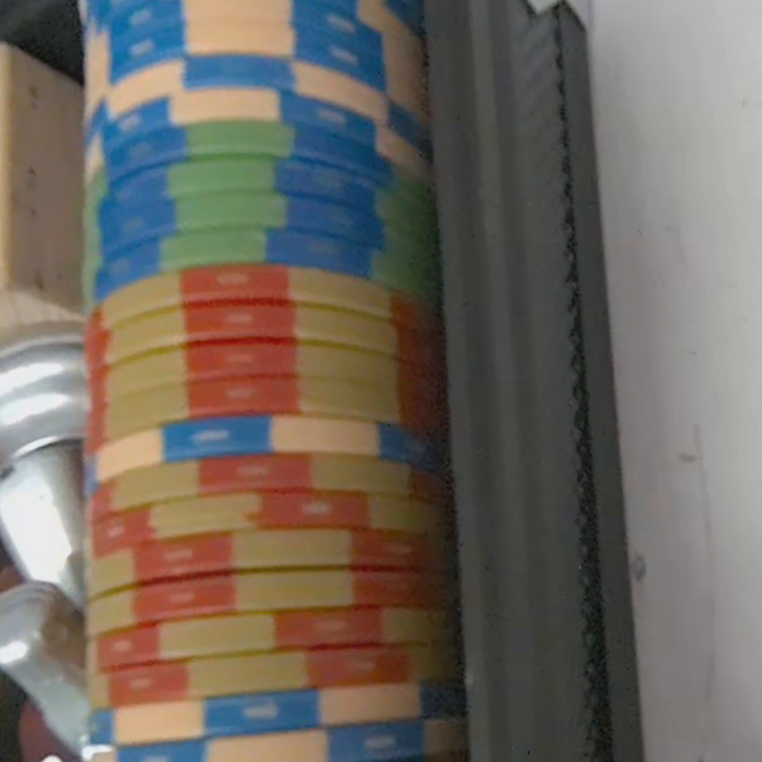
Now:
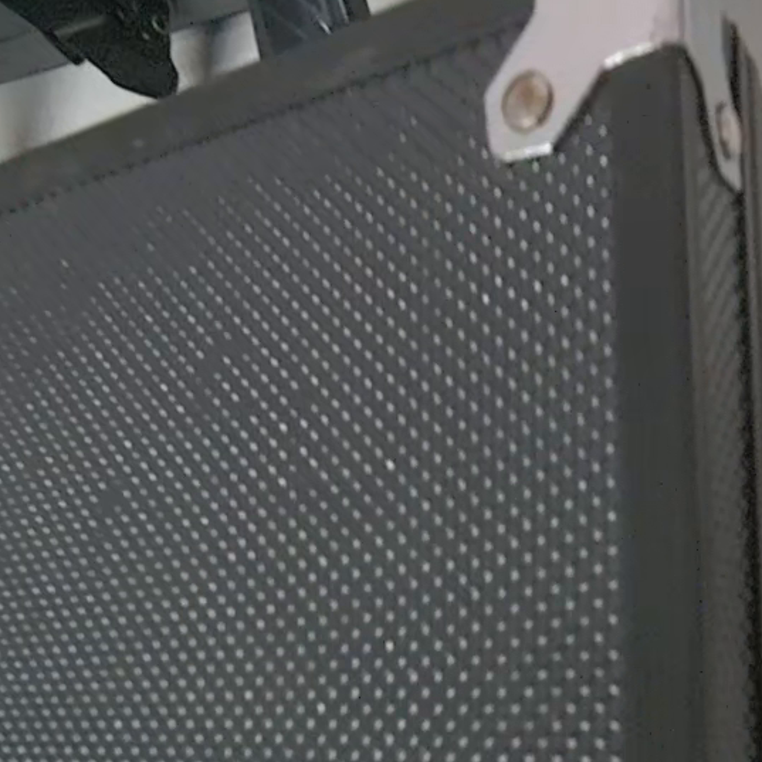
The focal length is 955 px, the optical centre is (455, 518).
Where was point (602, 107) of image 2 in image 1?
moved
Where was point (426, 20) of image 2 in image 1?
moved
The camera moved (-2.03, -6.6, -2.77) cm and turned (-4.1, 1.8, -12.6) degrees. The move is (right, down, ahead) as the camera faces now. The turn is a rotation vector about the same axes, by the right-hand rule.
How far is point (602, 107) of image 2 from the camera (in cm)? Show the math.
Match in image 1: it moved, so can't triangulate
Depth by eye ≈ 9.3 cm
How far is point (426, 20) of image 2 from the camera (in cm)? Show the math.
Match in image 1: it moved, so can't triangulate
Depth by eye ≈ 10.5 cm
